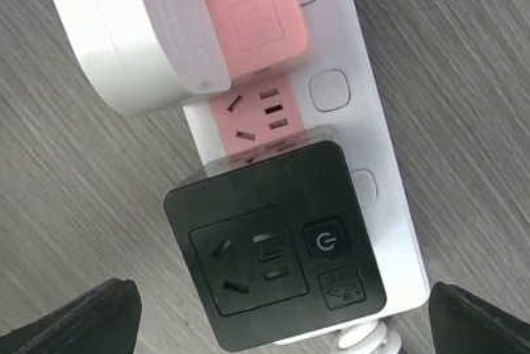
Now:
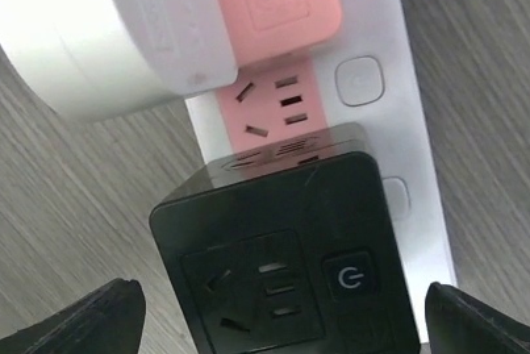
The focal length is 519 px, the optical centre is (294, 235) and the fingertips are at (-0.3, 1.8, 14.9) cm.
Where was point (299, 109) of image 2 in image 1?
[280, 116]
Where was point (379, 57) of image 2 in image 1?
[344, 70]
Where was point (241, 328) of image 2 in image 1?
[240, 289]
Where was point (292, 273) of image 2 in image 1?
[279, 241]
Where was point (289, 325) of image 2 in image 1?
[279, 285]
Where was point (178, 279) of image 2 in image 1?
[188, 251]
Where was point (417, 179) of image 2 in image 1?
[382, 170]
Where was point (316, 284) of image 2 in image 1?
[299, 249]
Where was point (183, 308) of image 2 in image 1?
[193, 276]
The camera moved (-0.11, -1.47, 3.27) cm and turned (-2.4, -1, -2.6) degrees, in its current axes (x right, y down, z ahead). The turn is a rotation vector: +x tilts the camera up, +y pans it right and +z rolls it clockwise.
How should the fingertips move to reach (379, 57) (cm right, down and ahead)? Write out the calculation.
Same point in image 1: (344, 70)
Lens distortion: small
With the camera's turn undone = (344, 70) rotated by (2.4, 1, 2.6) degrees = (362, 48)
Shift in x = 362 - 379 = -17 px
Pixels from centre = 362 - 294 = 68 px
Depth = (focal length × move right - pixels from centre × move ahead) / shift = (519 × (-0.11) - 68 × 3.27) / (-17) = (-57.09 - 222.36) / (-17) = -279.45 / (-17) = 16.4 cm
Right of the camera = (x - centre x) × depth / focal length = (379 - 294) × 16.4 / 519 = 2.7 cm
Down from the camera = (y - centre y) × depth / focal length = (57 - 235) × 16.4 / 519 = -5.6 cm
Offset = (right, down, depth) - fingertips = (2.7, -5.6, 16.4) - (-0.3, 1.8, 14.9) = (3.0, -7.4, 1.5) cm
Between the fingers? no
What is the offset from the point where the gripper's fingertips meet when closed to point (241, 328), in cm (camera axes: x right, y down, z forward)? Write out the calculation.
Same point in image 1: (240, 289)
Lens distortion: small
With the camera's turn undone = (240, 289) rotated by (2.4, 1, 2.6) degrees = (247, 265)
Shift in y = 265 - 328 = -63 px
Pixels from centre = 265 - 235 = 30 px
Depth = (focal length × move down - pixels from centre × move ahead) / shift = (519 × (-1.47) - 30 × 3.27) / (-63) = (-762.93 - 98.1) / (-63) = -861.03 / (-63) = 13.7 cm
Right of the camera = (x - centre x) × depth / focal length = (241 - 294) × 13.7 / 519 = -1.4 cm
Down from the camera = (y - centre y) × depth / focal length = (328 - 235) × 13.7 / 519 = 2.5 cm
Offset = (right, down, depth) - fingertips = (-1.4, 2.5, 13.7) - (-0.3, 1.8, 14.9) = (-1.1, 0.7, -1.2) cm
Between the fingers? yes
